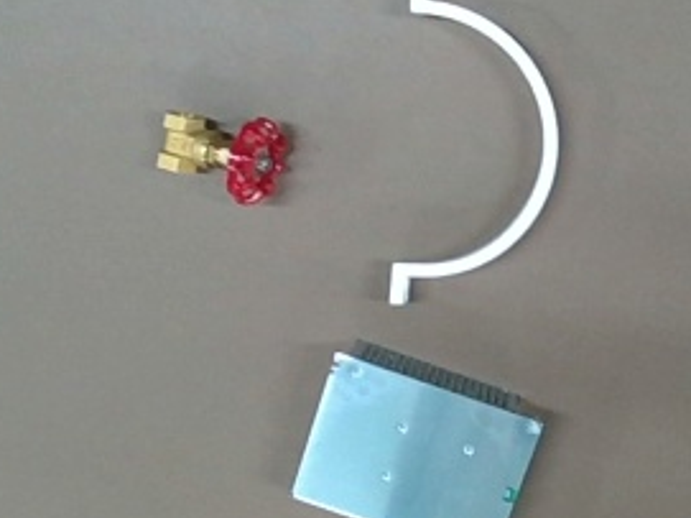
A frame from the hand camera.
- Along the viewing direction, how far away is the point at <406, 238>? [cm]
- 61 cm
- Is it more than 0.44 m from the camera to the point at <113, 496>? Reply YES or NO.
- YES
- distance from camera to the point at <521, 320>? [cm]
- 61 cm
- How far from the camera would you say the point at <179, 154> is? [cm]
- 60 cm
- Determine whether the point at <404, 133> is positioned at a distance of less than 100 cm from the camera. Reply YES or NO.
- YES
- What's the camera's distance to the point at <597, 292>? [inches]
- 23 in
